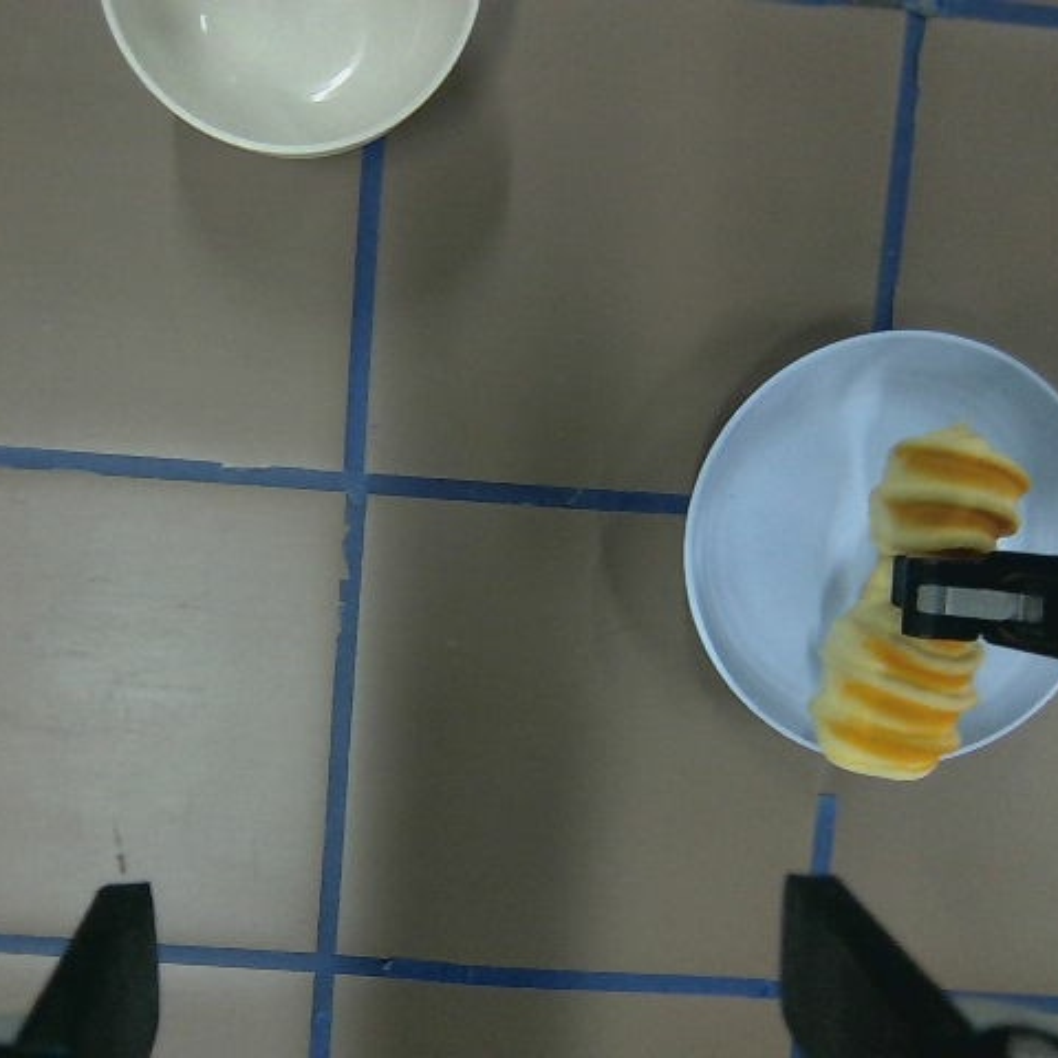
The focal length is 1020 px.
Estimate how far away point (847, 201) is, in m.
0.472
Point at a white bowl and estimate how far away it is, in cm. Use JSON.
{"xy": [292, 78], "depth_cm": 45.3}
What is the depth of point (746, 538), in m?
0.486
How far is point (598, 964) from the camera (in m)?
0.508
